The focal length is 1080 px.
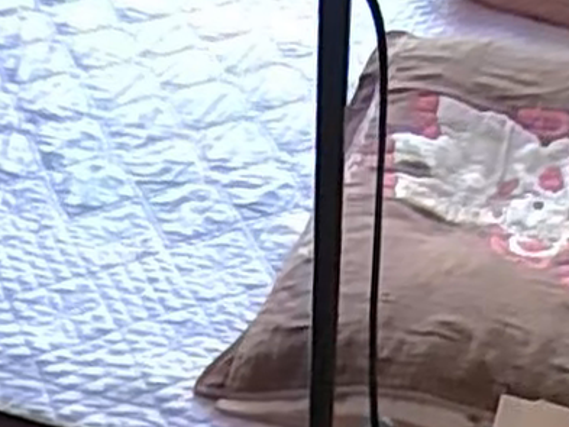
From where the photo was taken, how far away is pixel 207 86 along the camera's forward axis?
1.445 metres

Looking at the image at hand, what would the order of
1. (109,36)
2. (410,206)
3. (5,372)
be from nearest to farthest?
(5,372), (410,206), (109,36)

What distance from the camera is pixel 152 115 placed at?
1.420 metres

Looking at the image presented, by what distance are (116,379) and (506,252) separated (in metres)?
0.416

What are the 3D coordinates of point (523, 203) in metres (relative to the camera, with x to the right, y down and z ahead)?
(0.272, -0.011, 1.206)

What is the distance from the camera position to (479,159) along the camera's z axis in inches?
49.71

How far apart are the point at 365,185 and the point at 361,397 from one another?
33.6cm

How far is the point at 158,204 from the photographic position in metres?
1.280

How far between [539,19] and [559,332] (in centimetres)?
73.5

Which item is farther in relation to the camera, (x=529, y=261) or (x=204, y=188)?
(x=204, y=188)

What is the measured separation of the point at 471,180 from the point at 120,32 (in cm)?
59.5

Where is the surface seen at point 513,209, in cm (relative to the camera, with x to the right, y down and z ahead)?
(25.8, -0.5, 119.9)

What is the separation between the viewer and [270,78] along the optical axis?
1.476 meters

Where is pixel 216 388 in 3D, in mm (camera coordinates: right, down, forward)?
(-64, 168, 1048)

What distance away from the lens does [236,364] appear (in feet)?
3.463

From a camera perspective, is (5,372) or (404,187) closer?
(5,372)

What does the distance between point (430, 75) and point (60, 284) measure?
0.534 meters

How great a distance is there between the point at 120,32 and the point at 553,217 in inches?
27.86

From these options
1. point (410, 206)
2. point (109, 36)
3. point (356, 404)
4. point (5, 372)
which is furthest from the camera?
point (109, 36)

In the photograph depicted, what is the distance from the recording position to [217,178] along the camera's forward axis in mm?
1313

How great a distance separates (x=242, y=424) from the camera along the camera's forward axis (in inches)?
40.10

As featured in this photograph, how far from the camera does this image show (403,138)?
50.58 inches
